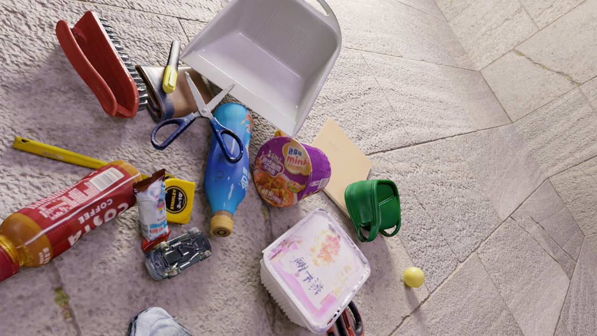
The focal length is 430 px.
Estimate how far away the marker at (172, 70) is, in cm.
64.7
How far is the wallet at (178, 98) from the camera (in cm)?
66.0
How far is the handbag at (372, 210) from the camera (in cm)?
84.2
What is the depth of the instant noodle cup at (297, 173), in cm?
71.2
